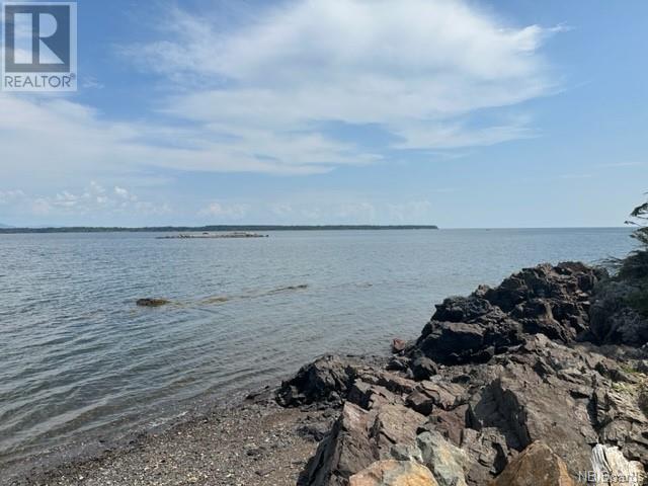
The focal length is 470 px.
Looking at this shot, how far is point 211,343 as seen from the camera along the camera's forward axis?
90.1ft

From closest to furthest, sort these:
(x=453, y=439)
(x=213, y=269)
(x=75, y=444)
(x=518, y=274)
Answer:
(x=453, y=439) < (x=75, y=444) < (x=518, y=274) < (x=213, y=269)

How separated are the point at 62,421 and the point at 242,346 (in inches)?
430

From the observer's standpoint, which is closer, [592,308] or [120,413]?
[120,413]

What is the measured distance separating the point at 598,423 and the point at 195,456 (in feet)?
34.8

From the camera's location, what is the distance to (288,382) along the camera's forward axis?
63.6 ft

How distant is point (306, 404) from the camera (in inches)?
713

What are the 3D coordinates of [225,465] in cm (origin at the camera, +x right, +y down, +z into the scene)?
(-271, 611, 1297)

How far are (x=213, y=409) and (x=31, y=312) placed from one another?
25.6 metres

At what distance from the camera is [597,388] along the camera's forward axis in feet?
36.7

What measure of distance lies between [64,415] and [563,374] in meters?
17.1

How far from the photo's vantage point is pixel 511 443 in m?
9.48

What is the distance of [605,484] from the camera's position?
798cm

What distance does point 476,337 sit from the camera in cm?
2373

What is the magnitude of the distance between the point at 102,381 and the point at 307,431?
36.5 feet

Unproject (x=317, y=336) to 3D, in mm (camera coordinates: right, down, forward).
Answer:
(-417, 5933, 29891)

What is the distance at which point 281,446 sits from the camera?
14.0 m

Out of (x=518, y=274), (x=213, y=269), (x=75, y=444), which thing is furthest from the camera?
(x=213, y=269)

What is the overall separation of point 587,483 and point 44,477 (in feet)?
44.9

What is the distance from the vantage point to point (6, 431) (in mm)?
16234

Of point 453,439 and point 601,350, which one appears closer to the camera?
point 453,439

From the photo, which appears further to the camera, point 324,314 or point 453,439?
point 324,314

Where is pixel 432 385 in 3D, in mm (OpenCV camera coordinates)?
(3410, 4456, 14781)
